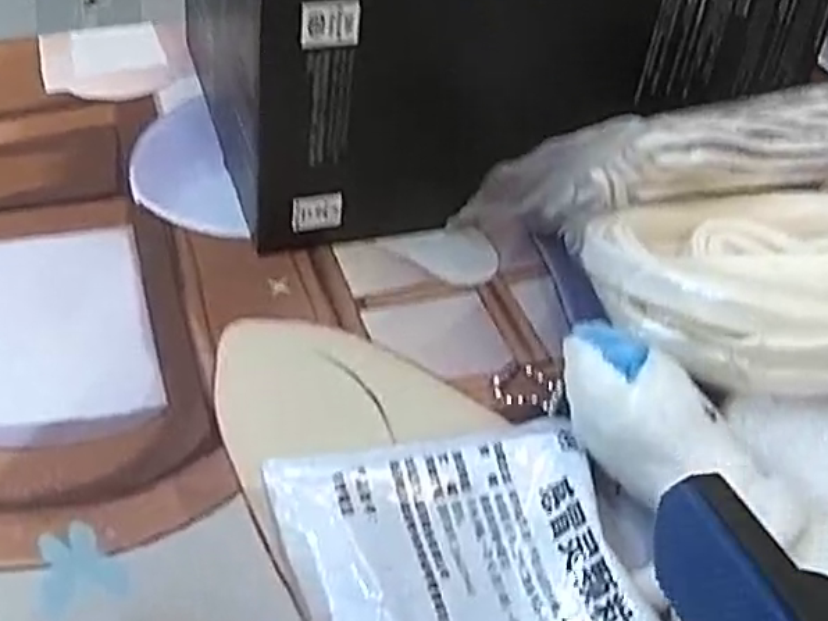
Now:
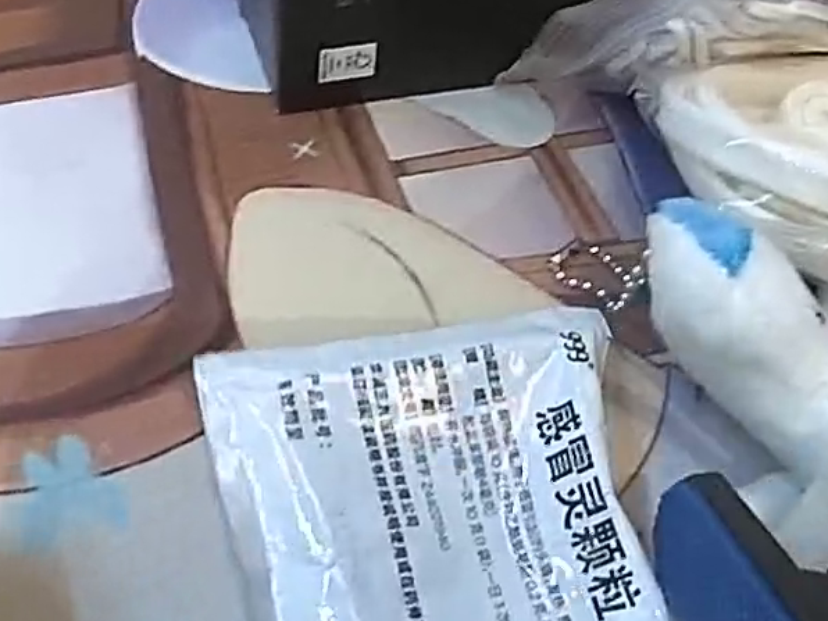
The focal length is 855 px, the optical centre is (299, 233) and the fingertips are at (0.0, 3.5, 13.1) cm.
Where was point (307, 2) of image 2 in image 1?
[282, 159]
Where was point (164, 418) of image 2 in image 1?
[161, 510]
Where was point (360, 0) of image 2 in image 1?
[328, 160]
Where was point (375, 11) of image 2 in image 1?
[341, 169]
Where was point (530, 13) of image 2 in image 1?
[476, 165]
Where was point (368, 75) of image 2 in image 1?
[335, 223]
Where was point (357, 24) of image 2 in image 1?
[325, 179]
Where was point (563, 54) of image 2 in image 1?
[503, 201]
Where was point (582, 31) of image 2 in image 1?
[519, 181]
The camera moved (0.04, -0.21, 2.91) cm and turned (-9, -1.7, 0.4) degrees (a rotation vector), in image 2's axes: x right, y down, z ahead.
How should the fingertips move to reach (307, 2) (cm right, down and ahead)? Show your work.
Same point in image 1: (282, 159)
Lens distortion: too large to triangulate
Estimated depth ~ 16.5 cm
Right of the camera = (x - centre x) * depth / focal length = (307 - 299) * 16.5 / 855 = 0.2 cm
Down from the camera = (y - centre y) * depth / focal length = (2 - 233) * 16.5 / 855 = -4.5 cm
Offset = (right, down, depth) - fingertips = (0.2, -4.5, 16.5) - (0.0, 3.5, 13.1) = (0.2, -8.0, 3.4) cm
Between the fingers? no
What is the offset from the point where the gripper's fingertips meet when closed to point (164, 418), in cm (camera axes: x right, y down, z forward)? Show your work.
Same point in image 1: (161, 510)
Lens distortion: too large to triangulate
Estimated depth ~ 13.8 cm
Right of the camera = (x - centre x) * depth / focal length = (164 - 299) * 13.8 / 855 = -2.2 cm
Down from the camera = (y - centre y) * depth / focal length = (418 - 233) * 13.8 / 855 = 3.0 cm
Offset = (right, down, depth) - fingertips = (-2.2, 3.0, 13.8) - (0.0, 3.5, 13.1) = (-2.2, -0.5, 0.7) cm
Between the fingers? maybe
